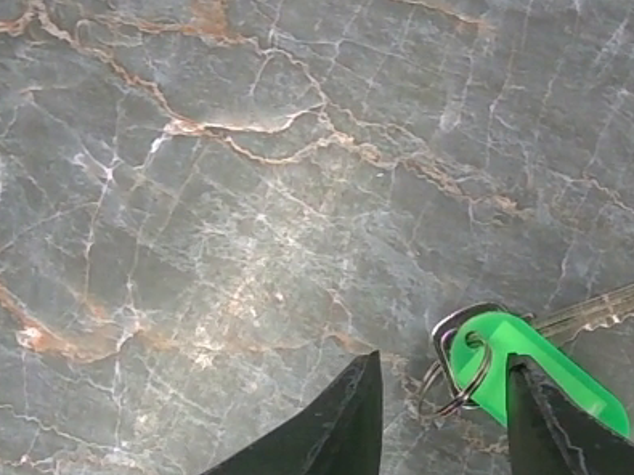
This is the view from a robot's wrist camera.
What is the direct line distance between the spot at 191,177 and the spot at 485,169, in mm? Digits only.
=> 74
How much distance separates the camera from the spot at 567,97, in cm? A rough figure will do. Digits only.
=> 16
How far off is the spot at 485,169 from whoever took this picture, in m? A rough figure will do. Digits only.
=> 0.17
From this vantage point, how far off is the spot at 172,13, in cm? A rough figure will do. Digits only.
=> 19
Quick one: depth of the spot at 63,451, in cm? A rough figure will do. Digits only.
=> 19
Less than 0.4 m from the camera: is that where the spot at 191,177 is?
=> Yep.
